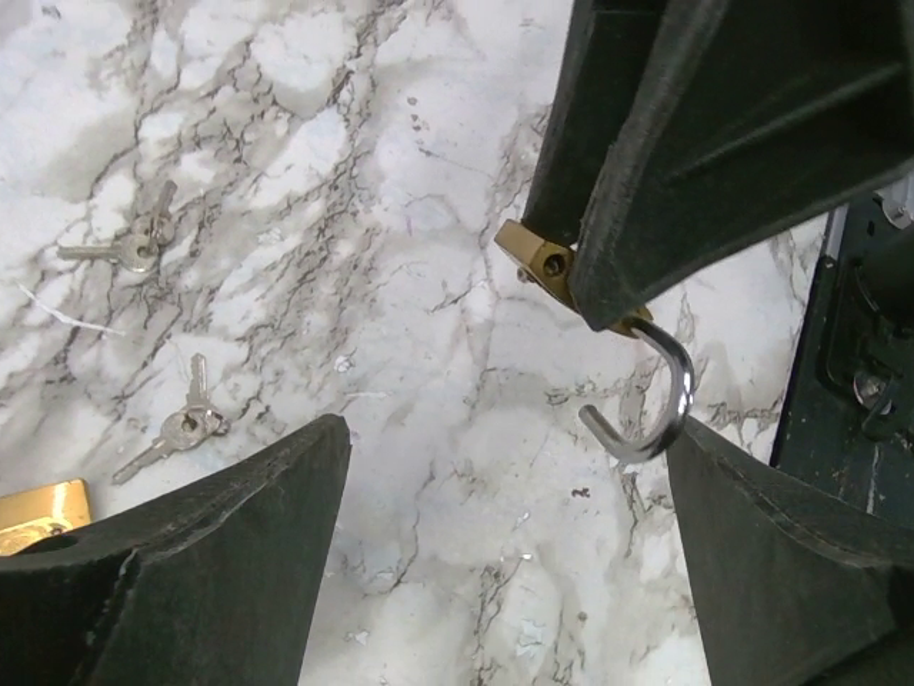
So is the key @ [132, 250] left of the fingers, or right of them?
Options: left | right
left
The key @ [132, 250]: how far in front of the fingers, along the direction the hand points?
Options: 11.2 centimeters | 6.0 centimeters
11.2 centimeters
